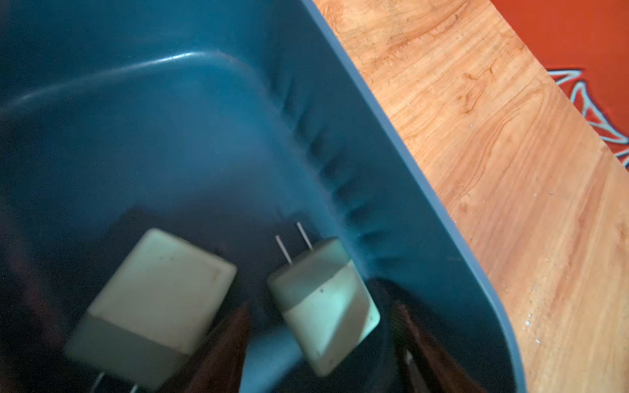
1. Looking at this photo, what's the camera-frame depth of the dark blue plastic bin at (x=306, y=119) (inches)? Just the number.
5.4
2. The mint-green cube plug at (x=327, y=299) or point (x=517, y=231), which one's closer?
mint-green cube plug at (x=327, y=299)
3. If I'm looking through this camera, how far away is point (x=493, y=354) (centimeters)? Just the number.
9.0
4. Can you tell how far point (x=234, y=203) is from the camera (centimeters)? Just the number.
12.4
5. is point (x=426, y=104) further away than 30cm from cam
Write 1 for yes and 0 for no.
0
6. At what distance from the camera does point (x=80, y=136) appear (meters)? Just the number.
0.109
